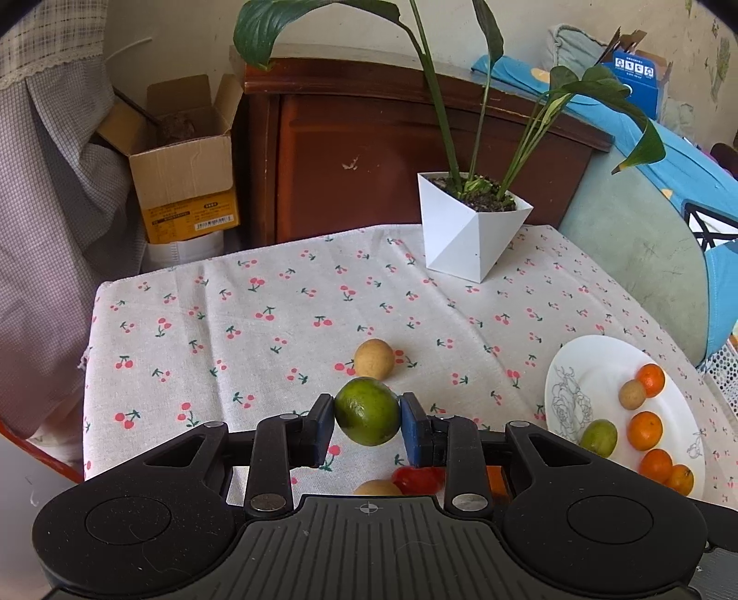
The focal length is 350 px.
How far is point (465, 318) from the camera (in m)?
0.284
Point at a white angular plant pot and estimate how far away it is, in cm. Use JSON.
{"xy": [470, 231], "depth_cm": 27.7}
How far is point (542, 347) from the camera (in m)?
0.280
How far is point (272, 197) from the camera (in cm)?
29.1
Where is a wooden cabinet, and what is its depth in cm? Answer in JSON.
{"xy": [392, 139], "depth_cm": 28.3}
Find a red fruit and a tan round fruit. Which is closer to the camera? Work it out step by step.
Red fruit: pixel (418, 478), depth: about 16.9 cm
Tan round fruit: pixel (373, 358), depth: about 21.6 cm
Compare the depths: 16.9 < 21.6
Answer: red fruit
